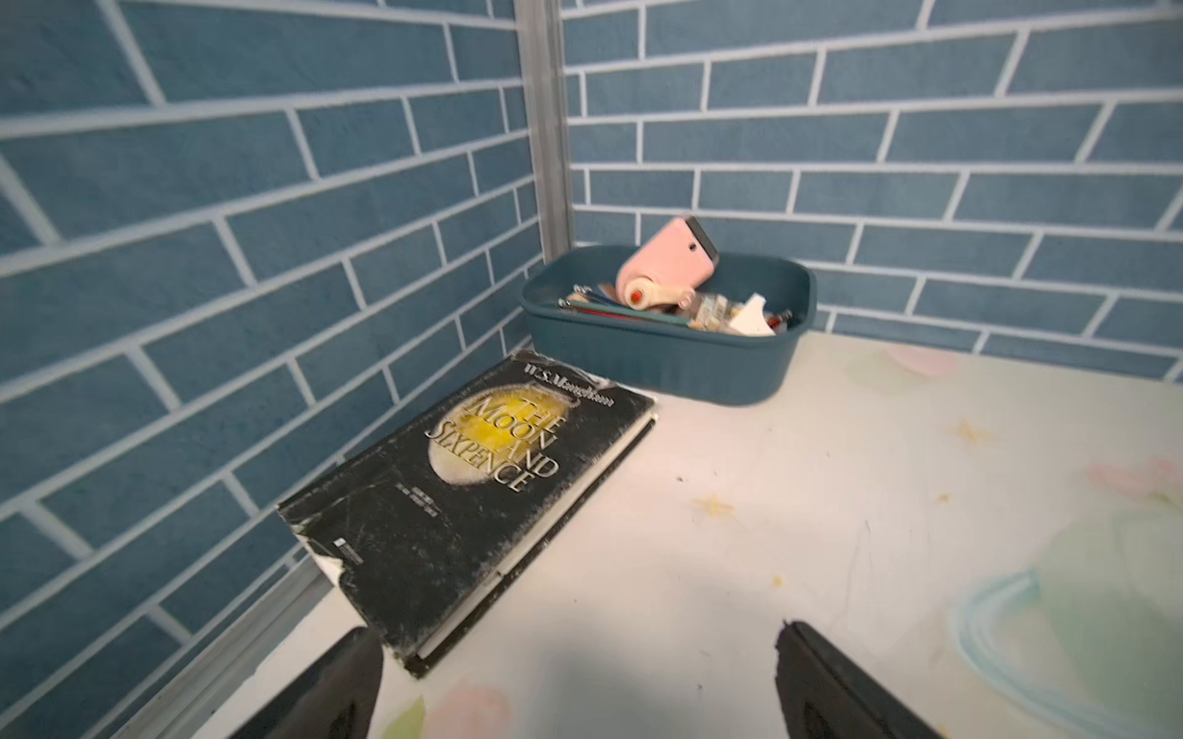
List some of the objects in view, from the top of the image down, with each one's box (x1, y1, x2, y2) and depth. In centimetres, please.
- pink plastic device: [616, 216, 718, 305]; 37.6 cm
- teal plastic basket: [521, 246, 816, 406]; 31.6 cm
- white plastic piece: [725, 293, 774, 336]; 31.7 cm
- black hardcover book: [278, 351, 654, 676]; 24.2 cm

